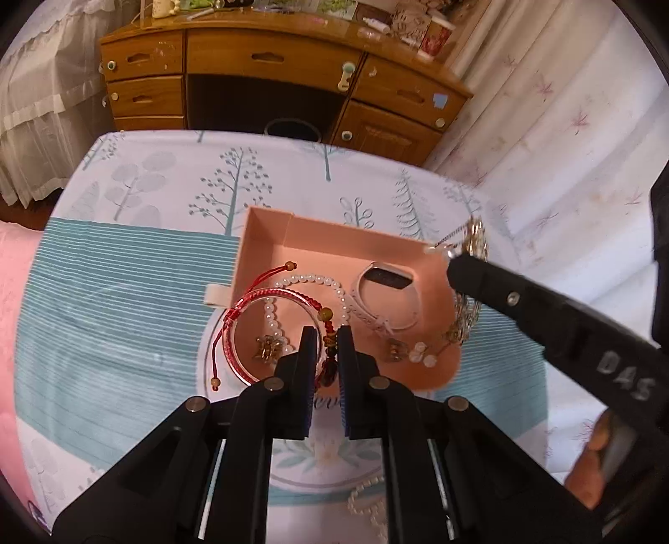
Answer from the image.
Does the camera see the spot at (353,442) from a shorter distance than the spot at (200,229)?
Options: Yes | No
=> Yes
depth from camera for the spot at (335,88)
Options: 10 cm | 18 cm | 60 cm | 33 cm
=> 60 cm
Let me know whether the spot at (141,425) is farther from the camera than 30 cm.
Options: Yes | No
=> No
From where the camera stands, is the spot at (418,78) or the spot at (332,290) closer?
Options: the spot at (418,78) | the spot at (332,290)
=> the spot at (332,290)
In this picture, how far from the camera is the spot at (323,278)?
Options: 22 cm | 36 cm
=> 22 cm
